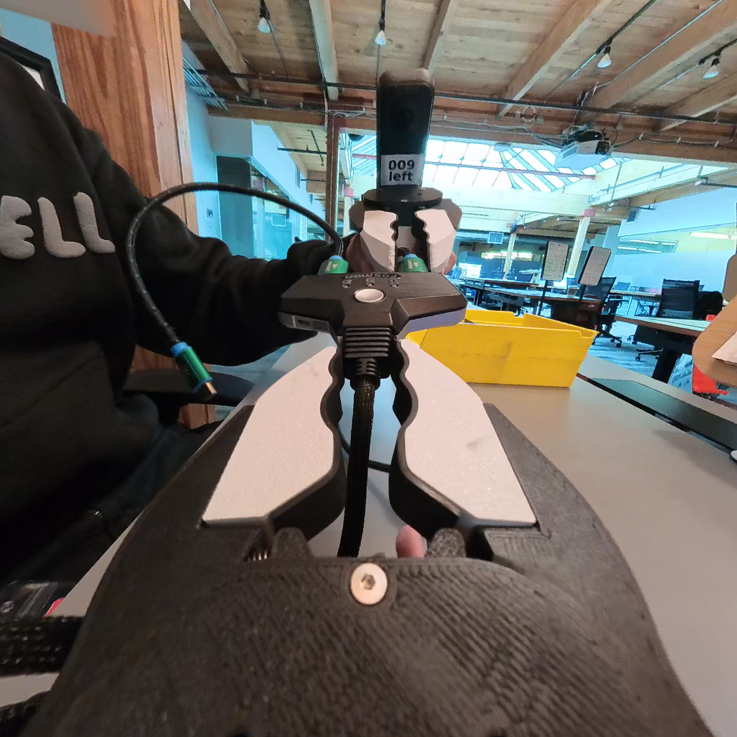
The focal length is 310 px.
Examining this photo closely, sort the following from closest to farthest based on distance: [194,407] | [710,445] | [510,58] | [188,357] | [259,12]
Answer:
[188,357] → [710,445] → [194,407] → [259,12] → [510,58]

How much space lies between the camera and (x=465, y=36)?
3.505 metres

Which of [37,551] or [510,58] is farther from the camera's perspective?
[510,58]

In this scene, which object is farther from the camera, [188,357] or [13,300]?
[13,300]

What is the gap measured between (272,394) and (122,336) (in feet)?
1.059

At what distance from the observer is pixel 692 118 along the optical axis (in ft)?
13.443

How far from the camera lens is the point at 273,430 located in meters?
0.084

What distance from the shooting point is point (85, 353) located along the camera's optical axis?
10.83 inches

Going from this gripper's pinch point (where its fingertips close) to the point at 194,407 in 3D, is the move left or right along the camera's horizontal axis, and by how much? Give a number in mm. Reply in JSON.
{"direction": "left", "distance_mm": 506}

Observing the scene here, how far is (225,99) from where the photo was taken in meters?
4.365

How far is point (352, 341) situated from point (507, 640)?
10.4 cm

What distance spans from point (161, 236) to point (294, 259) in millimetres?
153

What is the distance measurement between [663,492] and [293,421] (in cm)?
36.3

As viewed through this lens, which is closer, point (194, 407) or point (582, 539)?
point (582, 539)

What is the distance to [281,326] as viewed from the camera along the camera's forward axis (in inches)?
15.74

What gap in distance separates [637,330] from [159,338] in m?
2.512

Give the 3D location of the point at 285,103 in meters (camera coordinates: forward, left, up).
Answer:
(4.522, 1.210, 3.882)

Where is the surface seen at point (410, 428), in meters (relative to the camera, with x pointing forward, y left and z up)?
(0.085, -0.012, -0.016)

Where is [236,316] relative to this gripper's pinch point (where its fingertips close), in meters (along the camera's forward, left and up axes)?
(0.249, 0.168, 0.058)

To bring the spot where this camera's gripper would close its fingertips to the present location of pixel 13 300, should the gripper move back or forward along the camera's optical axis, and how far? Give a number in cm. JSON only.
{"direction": "forward", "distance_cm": 7.6}

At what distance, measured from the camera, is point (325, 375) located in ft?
0.350

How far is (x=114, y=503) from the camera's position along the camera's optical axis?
0.903 ft

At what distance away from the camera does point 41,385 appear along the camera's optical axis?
0.228 meters

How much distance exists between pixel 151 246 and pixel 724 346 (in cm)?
65.1

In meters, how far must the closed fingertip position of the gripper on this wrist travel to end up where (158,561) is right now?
0.106

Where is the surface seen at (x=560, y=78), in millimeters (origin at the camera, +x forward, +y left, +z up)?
(4028, -2503, 3778)

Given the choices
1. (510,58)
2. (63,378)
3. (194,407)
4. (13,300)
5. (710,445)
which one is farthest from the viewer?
(510,58)
